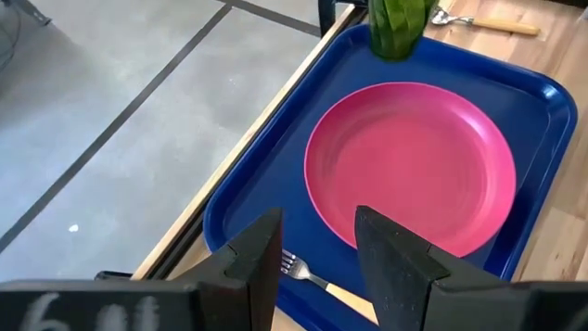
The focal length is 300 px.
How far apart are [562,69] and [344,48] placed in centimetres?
32.5

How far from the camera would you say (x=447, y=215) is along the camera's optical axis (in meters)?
0.367

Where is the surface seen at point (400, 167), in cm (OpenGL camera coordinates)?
(14.4, -0.3, -40.6)

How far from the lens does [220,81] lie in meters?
1.693

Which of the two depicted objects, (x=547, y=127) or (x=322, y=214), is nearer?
(x=322, y=214)

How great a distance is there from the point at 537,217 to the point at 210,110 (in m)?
1.503

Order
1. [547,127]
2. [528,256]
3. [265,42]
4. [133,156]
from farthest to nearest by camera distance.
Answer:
[265,42], [133,156], [547,127], [528,256]

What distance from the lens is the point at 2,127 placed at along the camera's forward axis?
6.102 ft

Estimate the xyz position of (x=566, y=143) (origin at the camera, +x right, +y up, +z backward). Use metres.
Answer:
(0.341, 0.028, -0.371)

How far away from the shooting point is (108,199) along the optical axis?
4.907ft

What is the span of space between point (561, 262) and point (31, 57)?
9.645ft

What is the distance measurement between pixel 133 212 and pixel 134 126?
516mm

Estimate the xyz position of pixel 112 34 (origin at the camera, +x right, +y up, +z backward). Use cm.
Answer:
(-125.2, 90.2, -206.7)

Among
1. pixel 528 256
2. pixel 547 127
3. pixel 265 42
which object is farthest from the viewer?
pixel 265 42

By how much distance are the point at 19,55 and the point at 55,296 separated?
9.785 feet

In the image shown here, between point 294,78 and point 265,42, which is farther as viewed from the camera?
point 265,42

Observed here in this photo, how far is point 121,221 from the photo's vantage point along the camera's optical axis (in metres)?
1.433

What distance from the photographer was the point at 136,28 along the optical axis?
204.8 centimetres

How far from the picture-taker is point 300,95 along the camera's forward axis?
1.568 ft

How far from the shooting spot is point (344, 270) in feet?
1.212

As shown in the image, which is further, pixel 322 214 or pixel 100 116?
pixel 100 116

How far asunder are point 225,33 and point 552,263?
1.913 meters

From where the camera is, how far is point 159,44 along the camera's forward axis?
192.7cm
